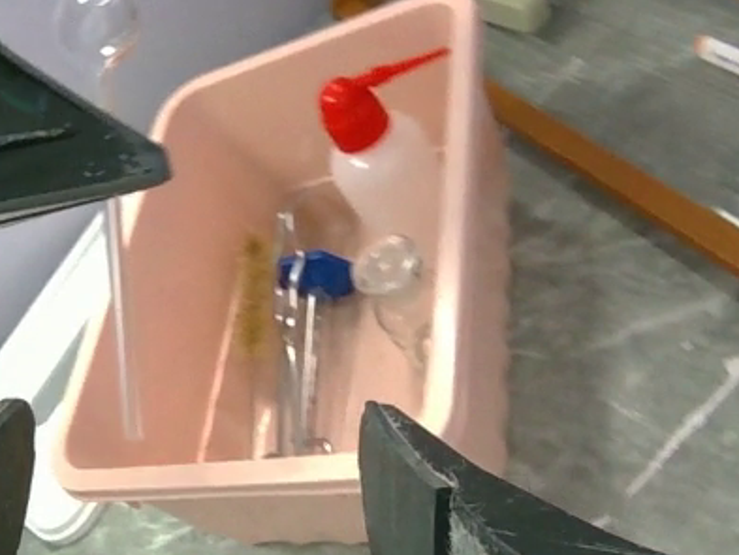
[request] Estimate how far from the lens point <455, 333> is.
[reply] Its depth is about 33.3cm.
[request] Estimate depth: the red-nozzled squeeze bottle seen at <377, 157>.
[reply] About 46.8cm from the camera.
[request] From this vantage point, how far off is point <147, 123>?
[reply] It's roughly 75.1cm from the lens.
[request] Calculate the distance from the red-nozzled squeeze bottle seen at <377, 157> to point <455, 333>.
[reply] roughly 16.5cm
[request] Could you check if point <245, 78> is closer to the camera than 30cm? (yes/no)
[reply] no
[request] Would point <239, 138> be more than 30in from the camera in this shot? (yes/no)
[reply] no
